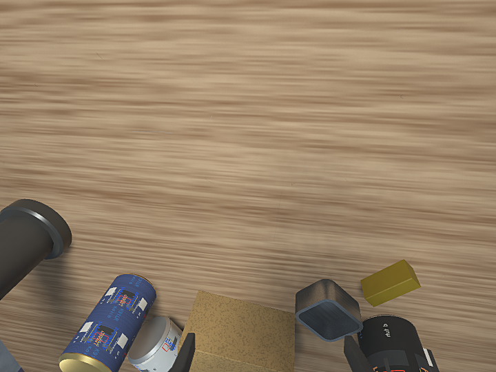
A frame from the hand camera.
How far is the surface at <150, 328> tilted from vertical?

0 degrees

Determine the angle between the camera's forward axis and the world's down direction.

32 degrees

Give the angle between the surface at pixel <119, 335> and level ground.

90 degrees

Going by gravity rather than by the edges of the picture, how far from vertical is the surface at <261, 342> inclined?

0 degrees

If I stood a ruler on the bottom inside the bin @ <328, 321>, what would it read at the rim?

2.6 cm

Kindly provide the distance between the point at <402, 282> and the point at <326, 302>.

10.4 cm

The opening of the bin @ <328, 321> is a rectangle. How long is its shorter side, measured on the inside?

5.2 cm

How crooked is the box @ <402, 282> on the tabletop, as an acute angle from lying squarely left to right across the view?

47 degrees

